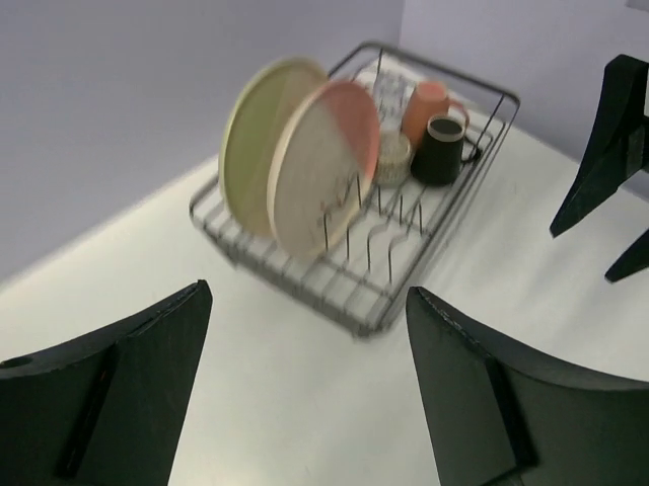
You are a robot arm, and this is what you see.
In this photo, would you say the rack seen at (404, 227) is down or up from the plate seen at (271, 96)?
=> down
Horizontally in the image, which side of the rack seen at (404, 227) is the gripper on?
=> left
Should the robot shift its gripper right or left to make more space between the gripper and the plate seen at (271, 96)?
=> right
